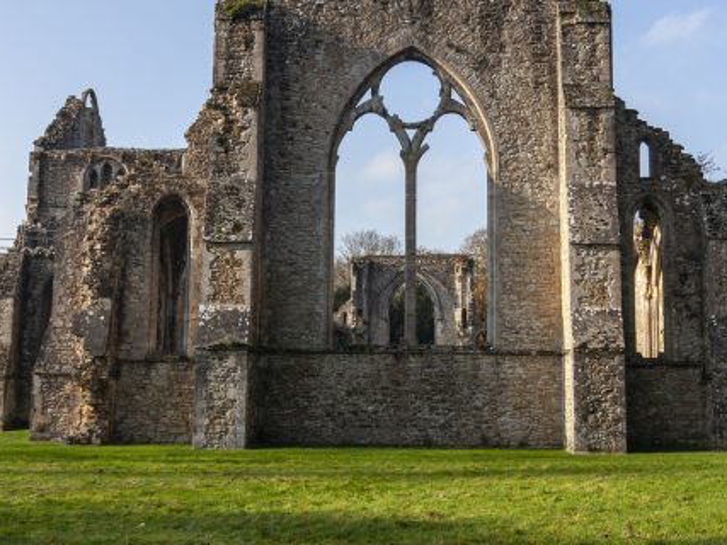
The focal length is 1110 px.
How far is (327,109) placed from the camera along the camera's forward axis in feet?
61.3

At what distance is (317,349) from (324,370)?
0.35 metres

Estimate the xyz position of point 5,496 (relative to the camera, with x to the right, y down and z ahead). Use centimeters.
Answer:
(-359, 225, 1133)

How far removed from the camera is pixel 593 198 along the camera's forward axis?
1732 cm

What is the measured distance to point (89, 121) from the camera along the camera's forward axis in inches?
1465

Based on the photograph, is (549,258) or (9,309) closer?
(549,258)

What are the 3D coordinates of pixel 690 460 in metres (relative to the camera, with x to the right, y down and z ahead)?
(4.47, 2.57, 15.00)

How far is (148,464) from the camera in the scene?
14.7 meters

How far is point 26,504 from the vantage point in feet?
35.1

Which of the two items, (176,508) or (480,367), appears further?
(480,367)

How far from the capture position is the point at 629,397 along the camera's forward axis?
710 inches

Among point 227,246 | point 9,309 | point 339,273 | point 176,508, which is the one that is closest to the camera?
point 176,508

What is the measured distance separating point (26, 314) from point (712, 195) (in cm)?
1675

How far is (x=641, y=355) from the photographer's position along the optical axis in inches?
740

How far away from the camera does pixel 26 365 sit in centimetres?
2704

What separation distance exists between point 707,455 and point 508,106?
259 inches

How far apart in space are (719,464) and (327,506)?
6261mm

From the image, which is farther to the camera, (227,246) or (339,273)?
(339,273)

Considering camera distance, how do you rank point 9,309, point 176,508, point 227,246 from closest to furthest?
point 176,508 < point 227,246 < point 9,309

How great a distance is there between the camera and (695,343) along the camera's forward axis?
1820cm

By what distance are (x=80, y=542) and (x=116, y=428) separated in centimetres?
1034

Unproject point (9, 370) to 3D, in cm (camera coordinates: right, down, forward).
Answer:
(-834, 231, 2658)

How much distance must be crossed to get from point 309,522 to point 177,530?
1109 mm
